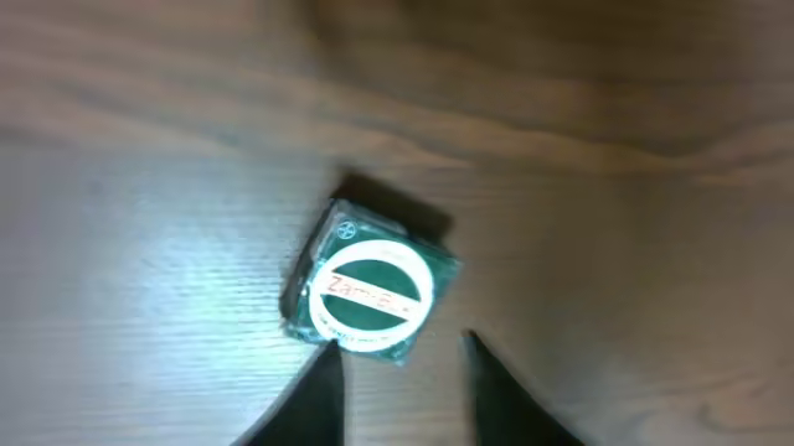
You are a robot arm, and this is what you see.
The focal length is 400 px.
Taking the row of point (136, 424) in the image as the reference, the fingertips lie above it.
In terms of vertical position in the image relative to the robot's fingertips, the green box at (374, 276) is further up.
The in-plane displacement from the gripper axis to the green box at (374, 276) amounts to 0.009 metres to the left and 0.024 metres down.
